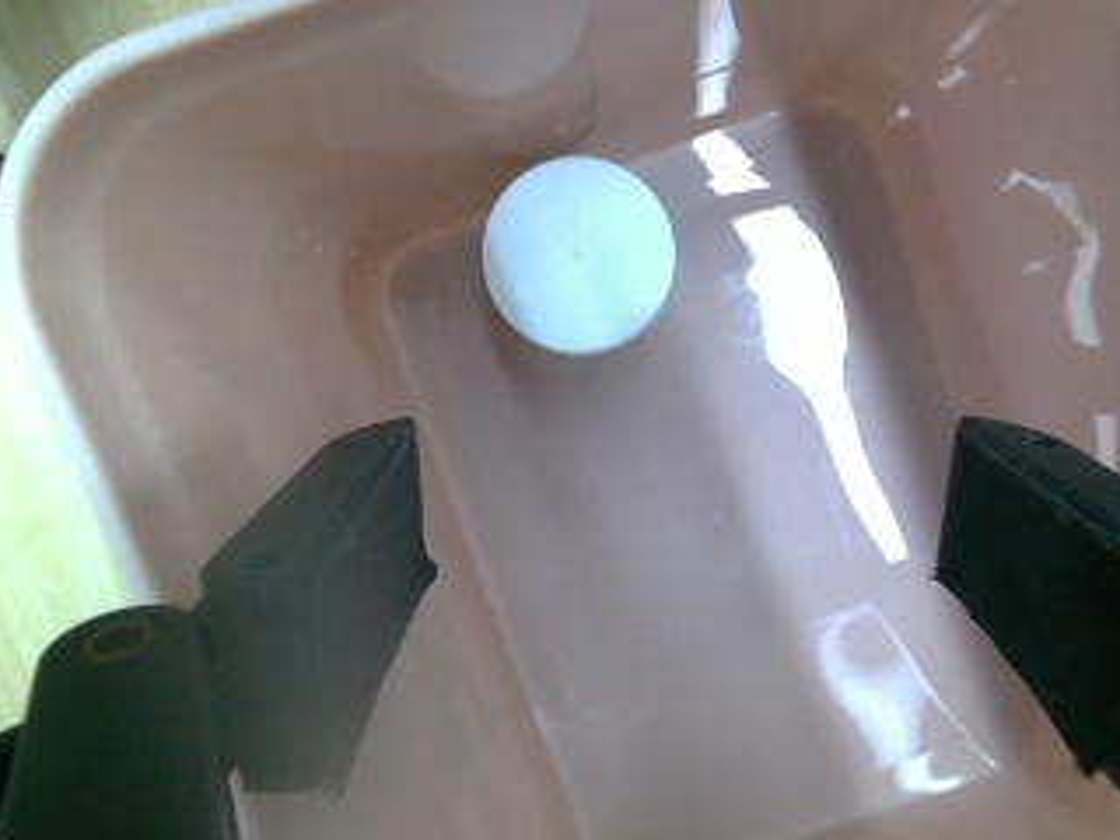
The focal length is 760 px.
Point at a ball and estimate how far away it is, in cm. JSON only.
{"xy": [579, 253], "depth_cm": 15.4}
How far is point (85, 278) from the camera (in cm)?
9.8
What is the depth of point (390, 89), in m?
0.12
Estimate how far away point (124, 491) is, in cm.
9.3
